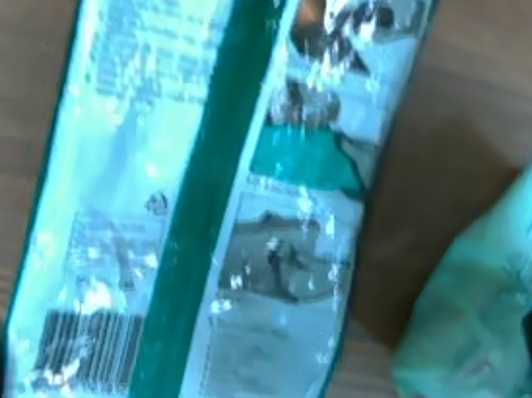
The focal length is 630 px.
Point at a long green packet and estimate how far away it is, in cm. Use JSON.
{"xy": [235, 103], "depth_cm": 23.3}
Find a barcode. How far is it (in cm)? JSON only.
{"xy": [88, 344], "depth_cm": 22.7}
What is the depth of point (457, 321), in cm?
25.3
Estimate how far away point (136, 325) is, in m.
0.234
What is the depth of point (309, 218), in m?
0.244
